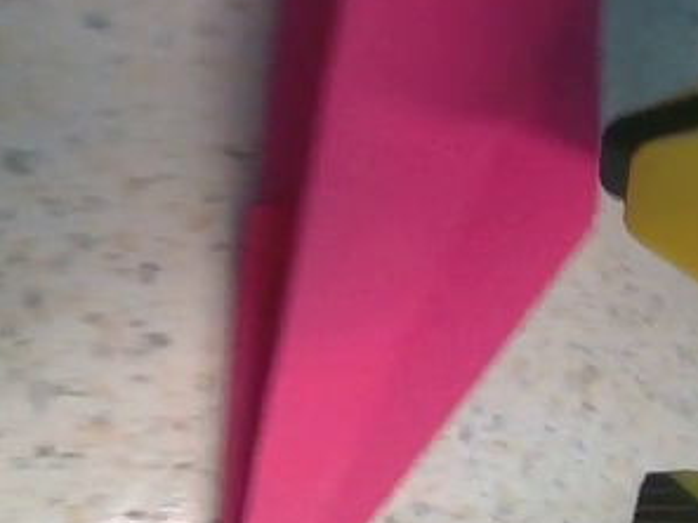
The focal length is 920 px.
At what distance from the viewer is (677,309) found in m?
0.25

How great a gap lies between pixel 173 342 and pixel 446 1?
0.08m

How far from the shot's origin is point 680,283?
25.3 centimetres

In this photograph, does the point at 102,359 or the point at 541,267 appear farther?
the point at 541,267

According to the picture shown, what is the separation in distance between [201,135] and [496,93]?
5.8 cm

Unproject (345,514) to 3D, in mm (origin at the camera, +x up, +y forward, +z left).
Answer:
(-47, 177, 1)

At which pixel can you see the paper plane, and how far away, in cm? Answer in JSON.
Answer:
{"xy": [451, 203], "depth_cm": 17.3}

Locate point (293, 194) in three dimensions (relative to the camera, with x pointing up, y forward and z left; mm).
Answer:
(12, 165, 10)

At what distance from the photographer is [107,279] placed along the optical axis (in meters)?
0.15

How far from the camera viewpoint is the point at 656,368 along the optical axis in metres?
0.25

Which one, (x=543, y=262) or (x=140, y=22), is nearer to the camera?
(x=140, y=22)

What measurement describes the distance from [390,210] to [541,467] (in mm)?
89

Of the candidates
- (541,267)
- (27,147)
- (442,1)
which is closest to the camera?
(27,147)

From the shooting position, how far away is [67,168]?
0.14 meters

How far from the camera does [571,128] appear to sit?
0.21 m

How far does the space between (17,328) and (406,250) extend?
6.9 cm

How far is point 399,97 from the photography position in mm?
159

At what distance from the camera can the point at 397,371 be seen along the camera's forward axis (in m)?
0.18
